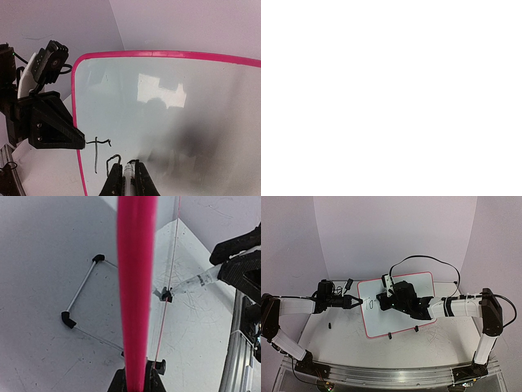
Query: How far the fingers are from the pink bar at [138, 245]?
Result: 79mm
